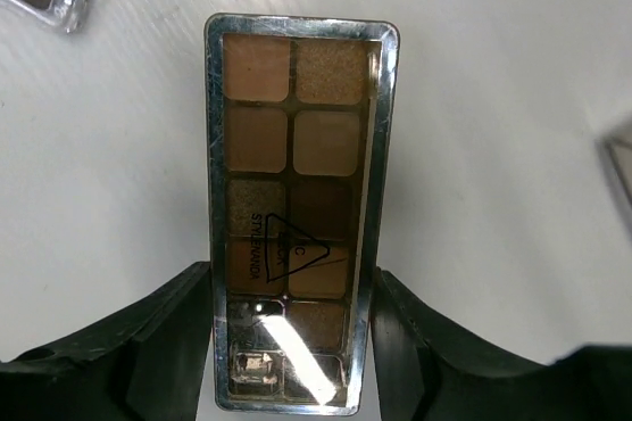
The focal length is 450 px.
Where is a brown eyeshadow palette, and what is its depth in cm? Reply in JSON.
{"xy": [300, 87], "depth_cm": 12.1}
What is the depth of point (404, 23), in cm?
14.5
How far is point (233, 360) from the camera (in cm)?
15.0
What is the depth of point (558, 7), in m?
0.147
